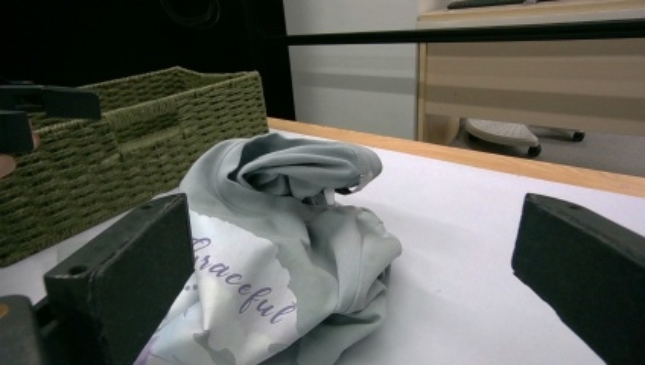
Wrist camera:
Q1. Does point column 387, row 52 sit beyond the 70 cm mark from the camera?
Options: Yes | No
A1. Yes

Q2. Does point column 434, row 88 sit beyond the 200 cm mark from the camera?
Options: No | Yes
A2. No

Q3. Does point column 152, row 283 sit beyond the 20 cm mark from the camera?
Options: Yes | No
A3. No

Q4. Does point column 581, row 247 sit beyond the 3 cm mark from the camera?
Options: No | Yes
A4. Yes

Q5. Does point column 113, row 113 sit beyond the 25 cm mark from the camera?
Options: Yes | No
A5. Yes

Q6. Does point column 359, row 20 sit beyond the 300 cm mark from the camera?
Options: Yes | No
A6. No

